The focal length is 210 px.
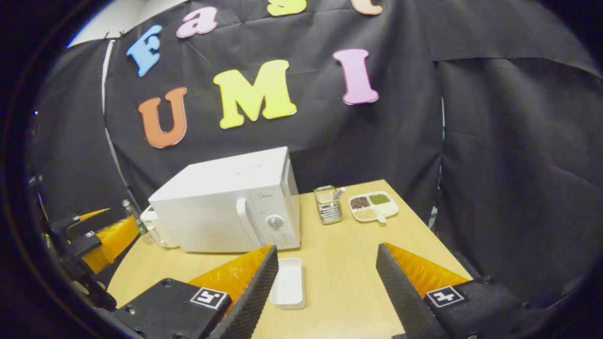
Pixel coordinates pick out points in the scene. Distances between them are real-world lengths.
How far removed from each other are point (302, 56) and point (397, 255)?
0.937 metres

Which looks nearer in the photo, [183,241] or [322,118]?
[183,241]

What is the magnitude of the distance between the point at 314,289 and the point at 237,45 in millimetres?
1113

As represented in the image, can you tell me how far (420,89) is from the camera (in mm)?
757

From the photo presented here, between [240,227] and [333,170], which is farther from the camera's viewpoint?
[333,170]

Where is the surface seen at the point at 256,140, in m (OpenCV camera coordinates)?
(-0.214, -0.154, 0.918)

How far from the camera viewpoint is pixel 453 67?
0.567 m

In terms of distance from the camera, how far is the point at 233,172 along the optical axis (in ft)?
1.805

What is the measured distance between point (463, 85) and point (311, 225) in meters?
0.909

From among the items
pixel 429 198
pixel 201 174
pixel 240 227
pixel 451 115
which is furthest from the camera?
pixel 429 198

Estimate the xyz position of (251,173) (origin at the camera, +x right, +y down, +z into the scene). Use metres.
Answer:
(-0.133, 0.011, 0.519)

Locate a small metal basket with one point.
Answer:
[328, 203]

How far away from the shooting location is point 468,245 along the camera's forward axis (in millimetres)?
715

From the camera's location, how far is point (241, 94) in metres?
0.845

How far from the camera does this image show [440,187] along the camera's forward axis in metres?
0.922

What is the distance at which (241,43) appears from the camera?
0.740m

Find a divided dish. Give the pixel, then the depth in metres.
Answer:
[372,206], 0.653 metres

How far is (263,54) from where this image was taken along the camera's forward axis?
2.533ft

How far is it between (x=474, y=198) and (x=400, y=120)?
57.8 cm
